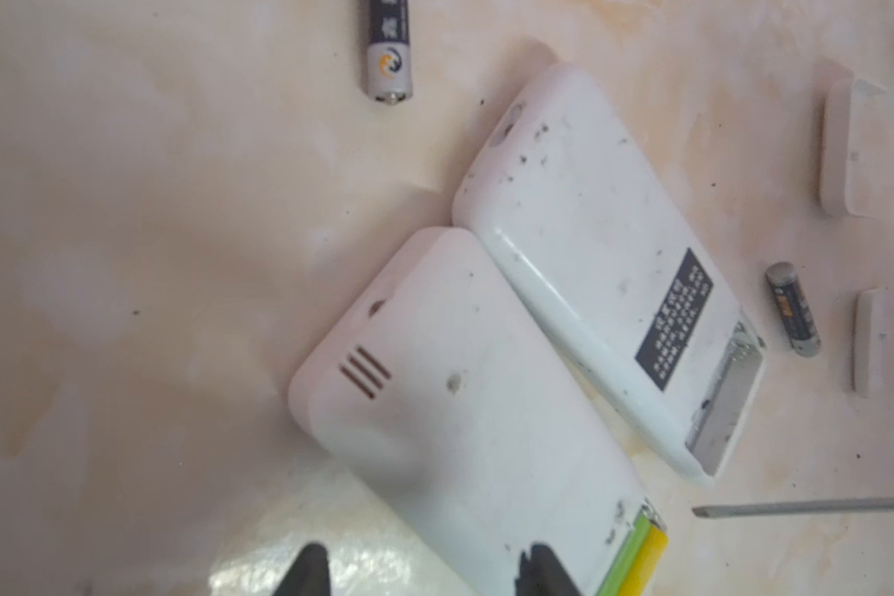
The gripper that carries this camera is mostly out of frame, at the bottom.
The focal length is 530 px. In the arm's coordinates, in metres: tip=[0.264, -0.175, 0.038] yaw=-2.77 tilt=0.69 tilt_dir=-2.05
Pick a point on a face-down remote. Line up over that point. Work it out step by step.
Face-down remote: pixel (472, 426)
Going straight down, the gripper lands at: (344, 507)
Error right in the picture ≈ 0.022 m
Error up in the picture ≈ 0.018 m
Picture right, in the arm's axes = (cos(yaw), sin(yaw)) = (cos(-2.77), sin(-2.77)) = (-0.932, -0.363)
Picture up, in the arm's axes = (-sin(yaw), cos(yaw)) = (0.363, -0.932)
Move = error right × picture right + error up × picture up = 0.022 × (-0.932, -0.363) + 0.018 × (0.363, -0.932) = (-0.014, -0.025) m
Goal = tip + move = (0.264, -0.175) + (-0.014, -0.025) = (0.250, -0.200) m
Length of the move = √((-0.014)² + (-0.025)²) = 0.029 m
Already lined up (within 0.02 m)? 0.029 ≥ 0.02, so no
